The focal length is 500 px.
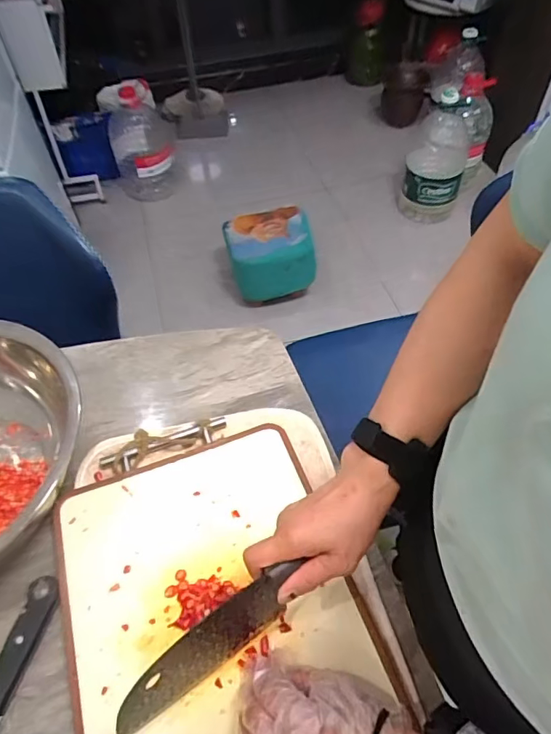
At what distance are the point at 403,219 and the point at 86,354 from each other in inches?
57.95

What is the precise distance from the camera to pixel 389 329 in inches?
40.79

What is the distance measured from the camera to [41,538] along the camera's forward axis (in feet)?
1.71

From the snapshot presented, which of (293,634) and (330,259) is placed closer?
(293,634)

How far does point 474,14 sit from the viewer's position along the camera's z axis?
6.299 ft

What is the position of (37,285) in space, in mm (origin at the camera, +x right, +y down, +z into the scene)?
(-401, -138, 837)

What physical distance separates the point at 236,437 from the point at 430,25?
216.8 centimetres

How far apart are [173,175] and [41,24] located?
55.9 centimetres

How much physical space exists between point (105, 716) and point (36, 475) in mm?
261

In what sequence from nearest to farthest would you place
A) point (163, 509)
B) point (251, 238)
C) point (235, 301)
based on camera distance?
1. point (163, 509)
2. point (251, 238)
3. point (235, 301)

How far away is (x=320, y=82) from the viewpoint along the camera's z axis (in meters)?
2.23

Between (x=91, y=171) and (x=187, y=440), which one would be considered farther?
(x=91, y=171)

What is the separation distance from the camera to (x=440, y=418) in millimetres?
375

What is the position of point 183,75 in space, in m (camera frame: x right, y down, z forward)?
(-0.387, -1.229, 2.091)

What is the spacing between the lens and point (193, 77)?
6.913 ft

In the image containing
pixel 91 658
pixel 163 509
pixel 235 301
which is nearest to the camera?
pixel 91 658

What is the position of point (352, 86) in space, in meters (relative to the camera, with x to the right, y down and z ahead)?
(0.351, -1.288, 2.276)

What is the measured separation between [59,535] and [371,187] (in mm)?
1770

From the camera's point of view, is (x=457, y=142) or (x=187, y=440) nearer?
(x=187, y=440)

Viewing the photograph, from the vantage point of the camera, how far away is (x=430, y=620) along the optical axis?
0.42m

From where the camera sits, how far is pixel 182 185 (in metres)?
1.82

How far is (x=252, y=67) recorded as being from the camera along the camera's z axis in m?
2.21

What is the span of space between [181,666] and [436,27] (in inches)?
93.80
